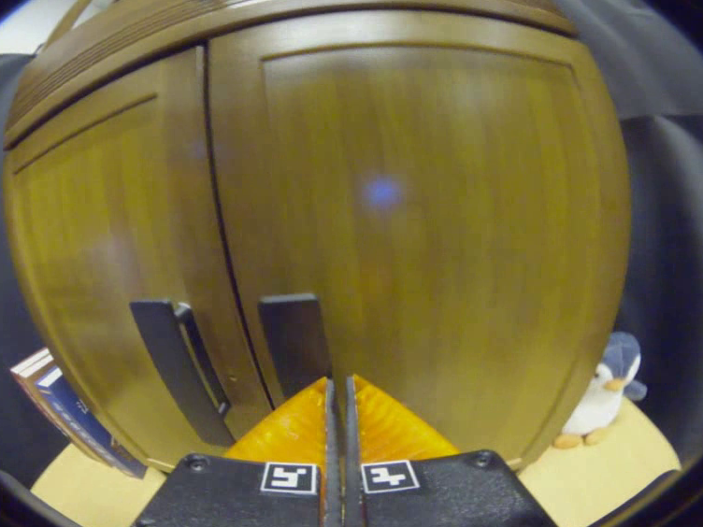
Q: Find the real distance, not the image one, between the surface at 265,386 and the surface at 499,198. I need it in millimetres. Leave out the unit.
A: 220
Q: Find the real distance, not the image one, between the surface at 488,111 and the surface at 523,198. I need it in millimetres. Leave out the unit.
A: 63
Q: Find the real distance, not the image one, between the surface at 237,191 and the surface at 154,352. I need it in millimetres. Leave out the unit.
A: 123
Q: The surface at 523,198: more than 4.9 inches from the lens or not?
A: yes
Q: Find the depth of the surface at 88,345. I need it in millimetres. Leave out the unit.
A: 190
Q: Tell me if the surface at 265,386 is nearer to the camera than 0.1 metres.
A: no
